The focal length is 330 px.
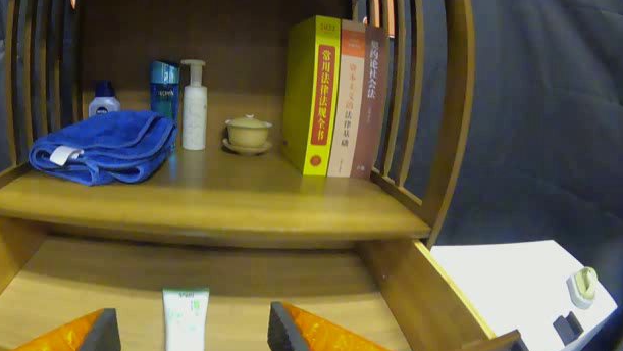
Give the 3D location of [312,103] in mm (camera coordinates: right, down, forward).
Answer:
(6, -127, 508)

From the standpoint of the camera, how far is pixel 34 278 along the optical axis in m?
0.284

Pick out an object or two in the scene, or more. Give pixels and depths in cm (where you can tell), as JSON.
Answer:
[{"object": "white pump bottle", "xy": [194, 105], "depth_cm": 58.8}, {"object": "folded blue towel", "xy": [102, 147], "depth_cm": 37.7}, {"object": "white table", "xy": [516, 283]}, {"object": "saucer", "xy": [248, 134], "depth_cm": 59.6}, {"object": "small blue-capped bottle", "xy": [103, 100], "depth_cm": 53.2}]

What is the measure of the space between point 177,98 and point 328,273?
1.504 ft

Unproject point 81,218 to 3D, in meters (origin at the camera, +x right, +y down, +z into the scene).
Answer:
(-0.235, 0.055, 0.277)

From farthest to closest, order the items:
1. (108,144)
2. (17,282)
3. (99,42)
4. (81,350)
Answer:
(99,42) → (108,144) → (17,282) → (81,350)

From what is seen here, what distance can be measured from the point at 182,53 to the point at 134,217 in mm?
451

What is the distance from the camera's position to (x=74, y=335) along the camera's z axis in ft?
0.294

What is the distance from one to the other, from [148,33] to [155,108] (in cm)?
19.6

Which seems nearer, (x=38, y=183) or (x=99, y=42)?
(x=38, y=183)

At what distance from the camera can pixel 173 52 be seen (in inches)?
23.07

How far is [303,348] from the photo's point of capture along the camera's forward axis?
0.363 feet

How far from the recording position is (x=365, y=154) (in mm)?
560

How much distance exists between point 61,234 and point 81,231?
0.035m

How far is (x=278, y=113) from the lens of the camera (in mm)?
679

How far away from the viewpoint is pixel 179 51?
58.9cm

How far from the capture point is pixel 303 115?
0.550 m

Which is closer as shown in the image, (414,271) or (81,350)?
(81,350)
